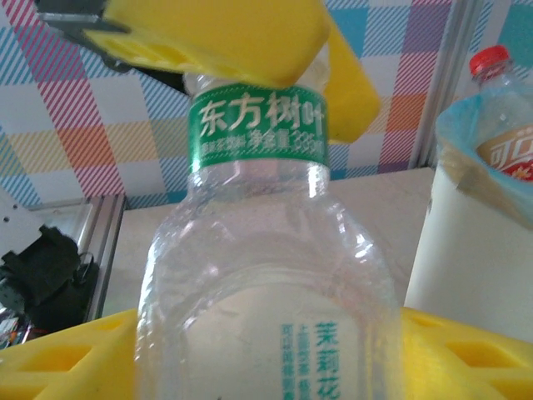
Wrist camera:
Left of the end effector or right of it, where's the bin at pixel (x=470, y=251)? Reply in plain English.
Measured against the claw, the bin at pixel (x=470, y=251) lies right.
